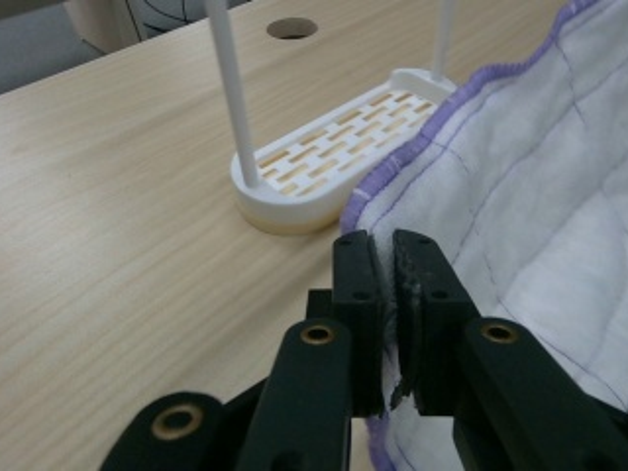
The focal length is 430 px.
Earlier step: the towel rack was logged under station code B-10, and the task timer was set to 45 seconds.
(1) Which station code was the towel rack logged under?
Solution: Station code B-10
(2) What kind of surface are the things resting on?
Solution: They are on a light wood-grain tabletop.
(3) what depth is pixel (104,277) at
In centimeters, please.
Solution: 22.2 cm
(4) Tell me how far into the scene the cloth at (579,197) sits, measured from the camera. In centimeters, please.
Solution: 20.7 cm
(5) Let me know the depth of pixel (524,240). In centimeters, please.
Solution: 19.2 cm
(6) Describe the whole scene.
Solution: A black two-fingered gripper reaches in from the bottom of the view, at the edge of a white quilted cloth with a coloured border. Behind it, a white rack with a slotted base and upright posts stands on a table. There is a round hole in the table, and some dark cables are visible in the background.
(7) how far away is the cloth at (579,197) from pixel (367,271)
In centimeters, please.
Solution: 17.7 cm
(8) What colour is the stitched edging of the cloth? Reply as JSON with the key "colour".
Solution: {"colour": "purple"}
